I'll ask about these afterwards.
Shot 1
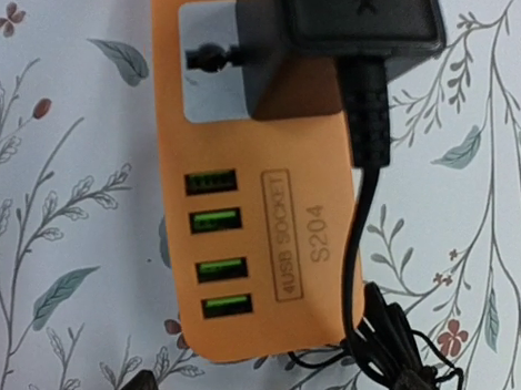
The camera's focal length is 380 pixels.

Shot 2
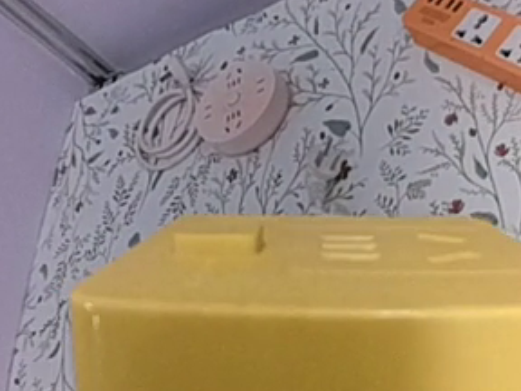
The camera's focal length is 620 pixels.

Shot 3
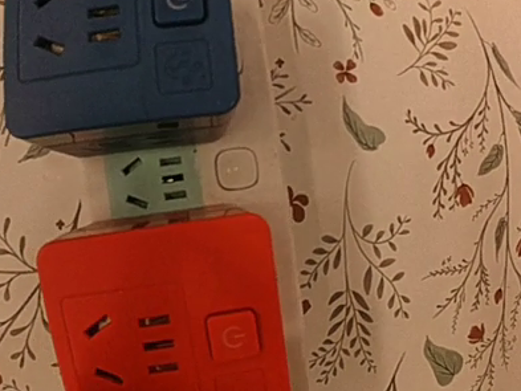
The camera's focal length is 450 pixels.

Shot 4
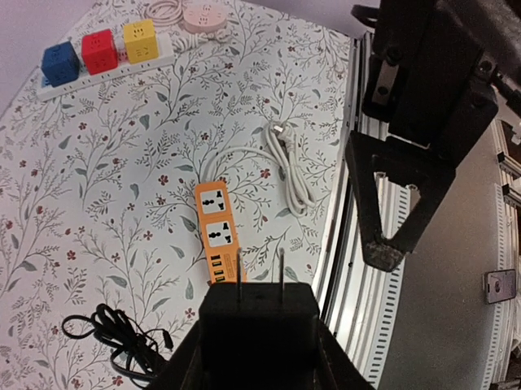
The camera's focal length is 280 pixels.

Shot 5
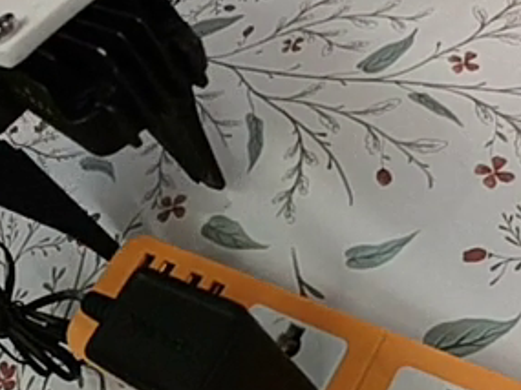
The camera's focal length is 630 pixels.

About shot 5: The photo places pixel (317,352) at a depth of 16.6 centimeters.
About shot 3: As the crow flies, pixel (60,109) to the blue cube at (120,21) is 2.6 centimeters.
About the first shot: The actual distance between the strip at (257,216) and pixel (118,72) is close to 7.3 centimeters.
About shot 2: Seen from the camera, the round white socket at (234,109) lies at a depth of 61.4 centimeters.
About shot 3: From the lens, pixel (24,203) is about 18.1 centimeters away.
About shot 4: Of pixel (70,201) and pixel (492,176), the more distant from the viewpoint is pixel (492,176).
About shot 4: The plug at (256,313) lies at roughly 7.1 centimeters from the camera.
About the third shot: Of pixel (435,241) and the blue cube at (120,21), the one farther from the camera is pixel (435,241).
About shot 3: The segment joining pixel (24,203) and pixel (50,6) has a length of 11.0 centimeters.
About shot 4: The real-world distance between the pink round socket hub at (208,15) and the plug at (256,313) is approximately 65.6 centimeters.
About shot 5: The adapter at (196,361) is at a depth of 12.6 centimeters.
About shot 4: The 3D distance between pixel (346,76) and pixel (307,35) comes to 15.3 centimeters.
